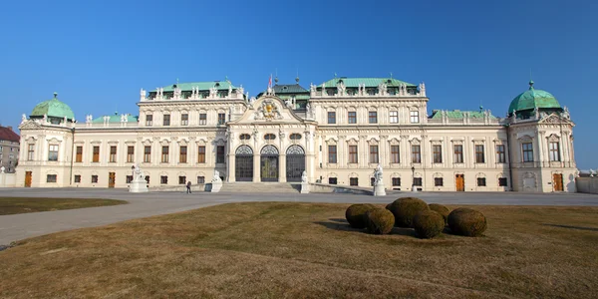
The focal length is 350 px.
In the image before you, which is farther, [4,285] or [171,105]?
[171,105]

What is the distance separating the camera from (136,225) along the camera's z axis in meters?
13.9

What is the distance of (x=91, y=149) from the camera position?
61.2m

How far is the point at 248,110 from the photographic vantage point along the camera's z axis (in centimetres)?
5378

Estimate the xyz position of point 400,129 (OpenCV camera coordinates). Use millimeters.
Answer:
(16208, -3274, 55625)

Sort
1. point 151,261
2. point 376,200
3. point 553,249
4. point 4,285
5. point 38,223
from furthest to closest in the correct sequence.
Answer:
point 376,200 → point 38,223 → point 553,249 → point 151,261 → point 4,285

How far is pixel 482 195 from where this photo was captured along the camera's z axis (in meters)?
38.2

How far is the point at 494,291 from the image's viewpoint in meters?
6.94

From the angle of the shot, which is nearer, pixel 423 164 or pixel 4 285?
pixel 4 285

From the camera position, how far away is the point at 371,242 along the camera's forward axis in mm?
11570

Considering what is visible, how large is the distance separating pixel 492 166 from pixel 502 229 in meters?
45.3

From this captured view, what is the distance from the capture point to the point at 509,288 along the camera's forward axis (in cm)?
712

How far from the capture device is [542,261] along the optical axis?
913 cm

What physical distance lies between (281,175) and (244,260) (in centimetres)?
4307

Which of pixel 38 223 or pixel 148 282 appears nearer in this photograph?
pixel 148 282

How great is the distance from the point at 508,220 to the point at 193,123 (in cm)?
5215

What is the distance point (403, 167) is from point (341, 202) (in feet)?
102

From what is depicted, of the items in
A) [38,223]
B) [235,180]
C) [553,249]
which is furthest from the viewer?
[235,180]

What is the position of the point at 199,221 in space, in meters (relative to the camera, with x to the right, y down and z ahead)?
(-4.48, 3.26, 15.67)

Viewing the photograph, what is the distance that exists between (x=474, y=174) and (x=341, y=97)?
948 inches

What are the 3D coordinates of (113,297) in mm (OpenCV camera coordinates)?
(-3401, 2708, 6352)

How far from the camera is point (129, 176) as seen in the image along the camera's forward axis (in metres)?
59.6

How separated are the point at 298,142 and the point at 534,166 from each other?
114ft
